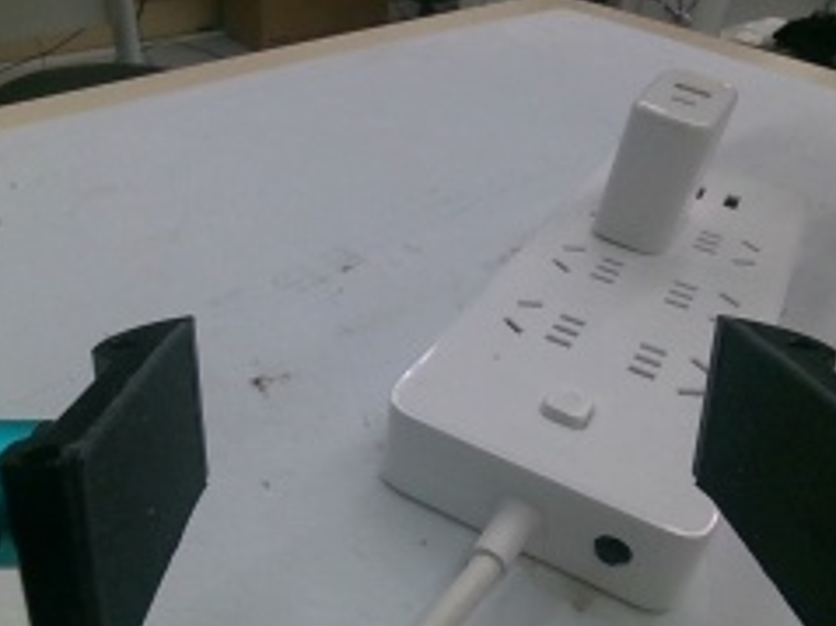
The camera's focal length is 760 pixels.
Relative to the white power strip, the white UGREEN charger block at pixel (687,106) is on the right in the image.
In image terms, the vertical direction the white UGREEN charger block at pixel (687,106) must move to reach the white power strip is down.
